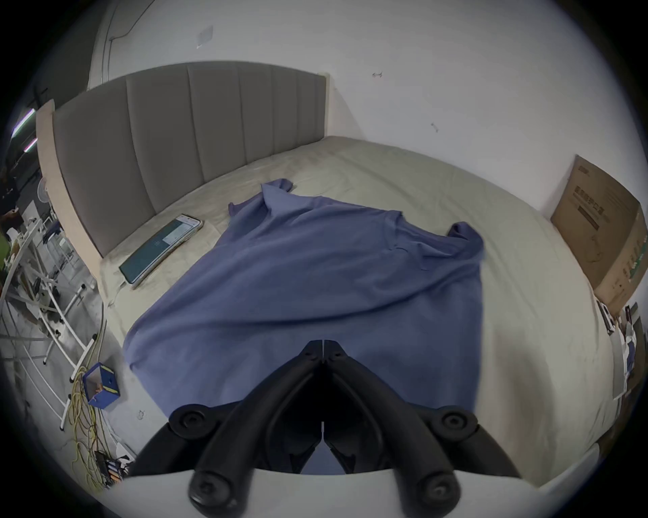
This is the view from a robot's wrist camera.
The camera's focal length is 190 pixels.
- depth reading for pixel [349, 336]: 17.0 centimetres.
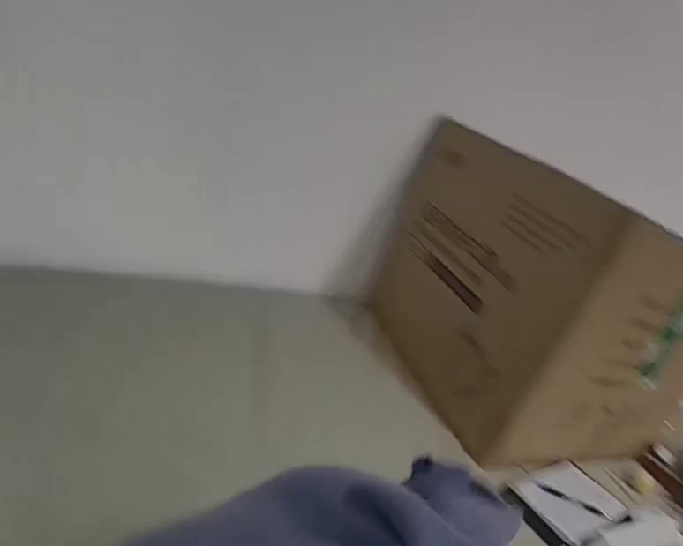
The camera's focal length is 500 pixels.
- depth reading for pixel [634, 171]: 138.3 centimetres.
